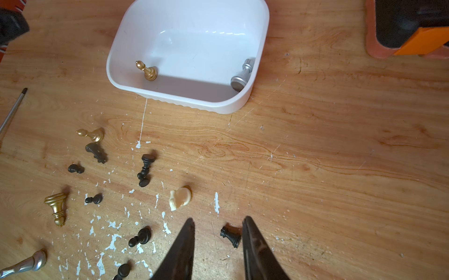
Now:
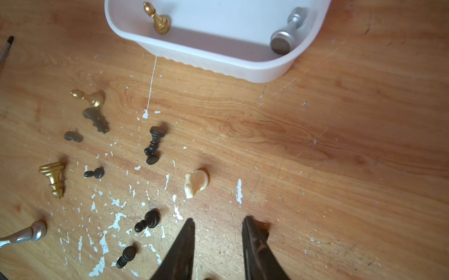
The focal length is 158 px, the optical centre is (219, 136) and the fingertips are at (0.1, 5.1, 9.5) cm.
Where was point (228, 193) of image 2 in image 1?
[208, 205]
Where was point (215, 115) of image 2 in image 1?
[195, 141]
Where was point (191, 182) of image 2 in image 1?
[175, 197]
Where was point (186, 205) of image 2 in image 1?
[173, 219]
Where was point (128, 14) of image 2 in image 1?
[124, 68]
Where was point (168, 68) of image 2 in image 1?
[156, 106]
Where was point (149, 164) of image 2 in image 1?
[142, 186]
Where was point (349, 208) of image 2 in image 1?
[302, 207]
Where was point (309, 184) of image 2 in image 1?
[270, 190]
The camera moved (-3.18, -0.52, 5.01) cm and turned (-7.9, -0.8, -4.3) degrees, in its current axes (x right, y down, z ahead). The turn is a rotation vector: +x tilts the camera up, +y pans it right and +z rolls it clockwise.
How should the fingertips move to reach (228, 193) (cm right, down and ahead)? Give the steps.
Match in image 1: (208, 205)
Lens distortion: small
Without the rotation = (208, 205) rotated by (7.9, 0.8, 4.3) degrees = (207, 179)
Shift in x = 207 − 228 = -21 px
Pixels from centre = 207 − 219 = -12 px
Depth = (focal length × move right − pixels from centre × move ahead) / shift = (158 × (-3.18) − (-12) × 5.01) / (-21) = (-502.44 − (-60.12)) / (-21) = -442.32 / (-21) = 21.1 cm
Right of the camera ≈ 1.2 cm
Down from the camera ≈ 7.0 cm
From the fingertips = (right, down, depth) − fingertips = (1.2, 7.0, 21.1) − (0.1, 5.1, 9.5) = (1.1, 1.9, 11.6) cm
Is that point where the fingertips would close? no
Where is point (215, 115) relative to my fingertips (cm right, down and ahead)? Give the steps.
Match in image 1: (195, 141)
Lens distortion: small, but non-square pixels can throw off triangulation
Depth ≈ 21.5 cm
Right of the camera ≈ -0.5 cm
Down from the camera ≈ -2.6 cm
From the fingertips = (right, down, depth) − fingertips = (-0.5, -2.6, 21.5) − (0.1, 5.1, 9.5) = (-0.6, -7.7, 12.0) cm
Is that point where the fingertips would close? no
